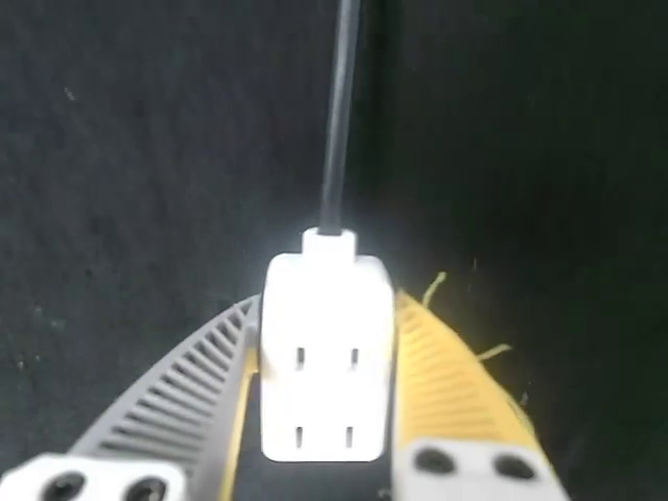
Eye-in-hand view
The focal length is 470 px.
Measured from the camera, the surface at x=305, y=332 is 11.0 cm away.
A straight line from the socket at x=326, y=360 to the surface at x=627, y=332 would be 10.6 cm long.
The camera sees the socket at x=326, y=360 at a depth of 11.2 cm.
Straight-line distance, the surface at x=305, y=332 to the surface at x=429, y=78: 6.9 cm.
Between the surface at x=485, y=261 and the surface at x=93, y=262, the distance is 11.2 cm.
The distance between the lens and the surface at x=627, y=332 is 15.3 cm.
